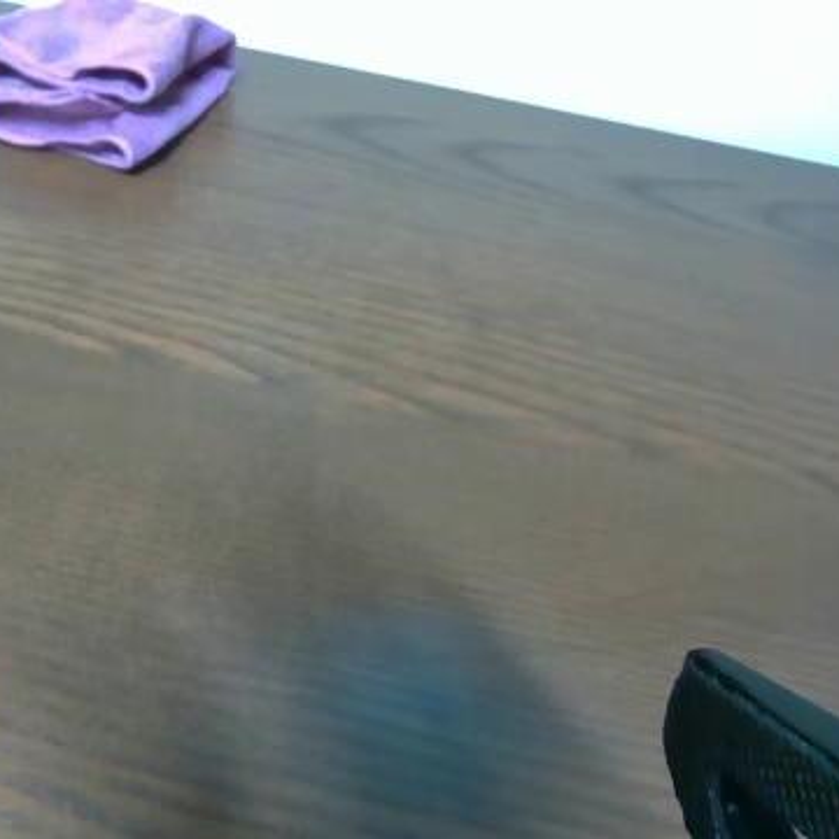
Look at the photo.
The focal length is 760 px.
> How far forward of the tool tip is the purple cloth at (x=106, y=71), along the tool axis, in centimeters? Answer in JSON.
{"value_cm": 37.3}
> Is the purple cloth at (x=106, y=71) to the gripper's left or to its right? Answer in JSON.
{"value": "left"}
